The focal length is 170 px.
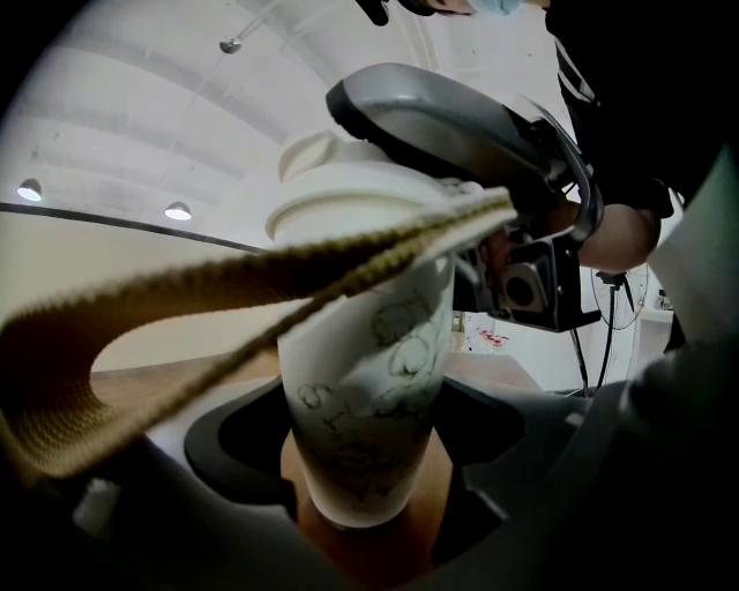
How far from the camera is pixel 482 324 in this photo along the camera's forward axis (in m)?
2.116

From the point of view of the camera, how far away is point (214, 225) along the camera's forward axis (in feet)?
12.274

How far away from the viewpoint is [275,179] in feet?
8.101

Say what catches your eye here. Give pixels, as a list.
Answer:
- brown corrugated sleeve [219, 293]
- white paper cup [367, 393]

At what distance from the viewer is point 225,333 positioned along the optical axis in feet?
1.143

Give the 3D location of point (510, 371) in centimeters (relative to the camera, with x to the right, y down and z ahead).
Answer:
(26.5, 14.4, 25.2)

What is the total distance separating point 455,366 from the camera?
309 mm

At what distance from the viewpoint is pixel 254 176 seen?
2.788 metres

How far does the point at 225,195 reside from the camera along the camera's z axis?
3295 mm

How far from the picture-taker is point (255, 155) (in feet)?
8.156

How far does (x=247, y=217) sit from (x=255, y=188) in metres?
0.589

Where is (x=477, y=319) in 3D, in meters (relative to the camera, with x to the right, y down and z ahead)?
(1.529, 0.360, 2.174)
